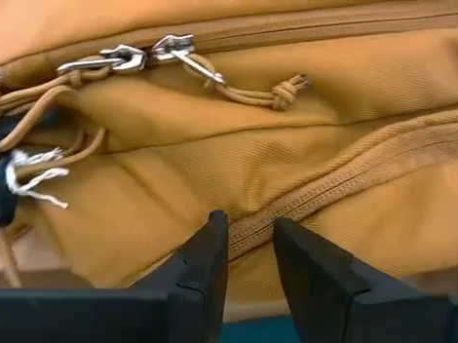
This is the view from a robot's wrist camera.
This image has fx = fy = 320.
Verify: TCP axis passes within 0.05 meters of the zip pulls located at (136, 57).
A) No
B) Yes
A) No
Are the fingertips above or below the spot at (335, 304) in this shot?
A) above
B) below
A) above
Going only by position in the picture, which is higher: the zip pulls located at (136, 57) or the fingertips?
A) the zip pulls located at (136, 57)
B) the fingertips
A) the zip pulls located at (136, 57)
